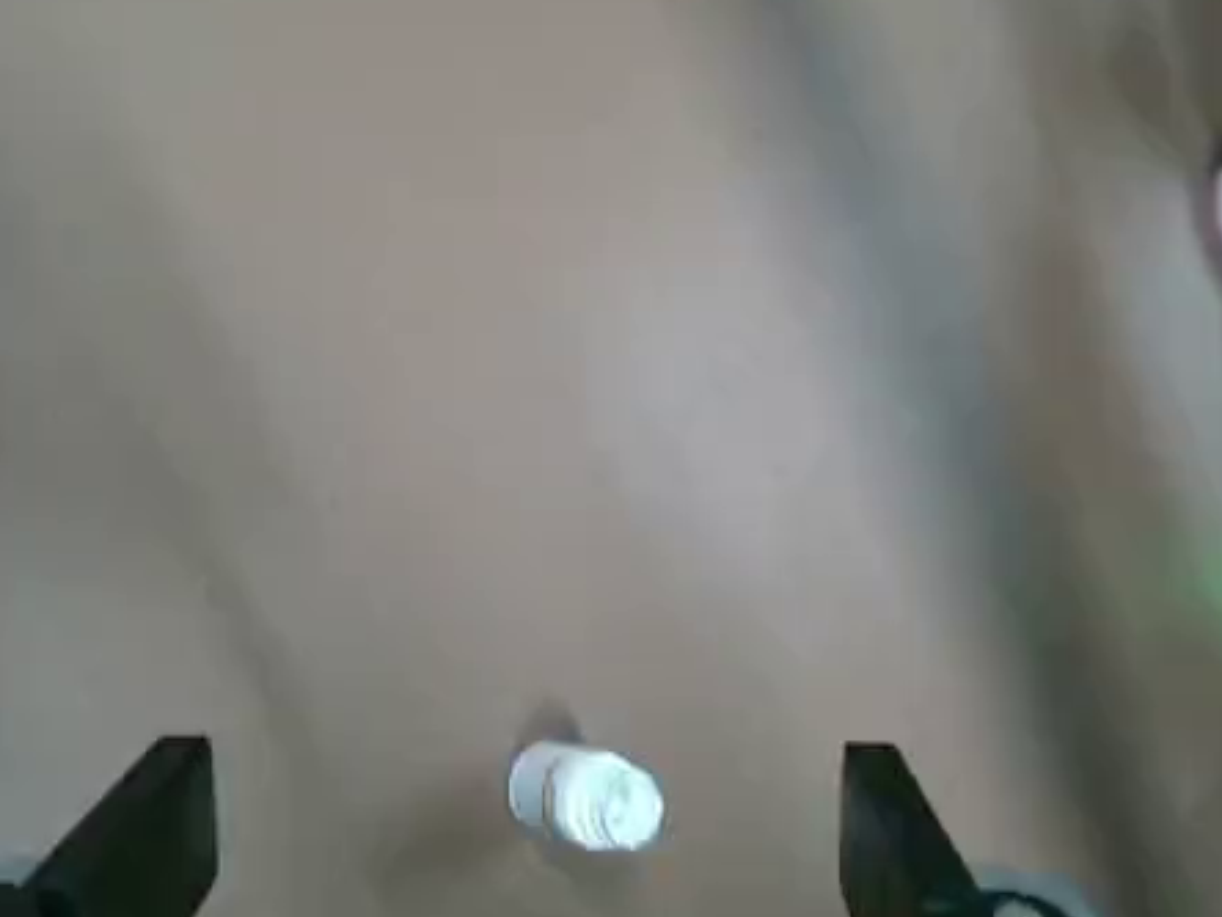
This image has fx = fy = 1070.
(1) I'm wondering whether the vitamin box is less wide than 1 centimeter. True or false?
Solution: False
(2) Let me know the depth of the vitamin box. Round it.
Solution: Approx. 37 centimeters
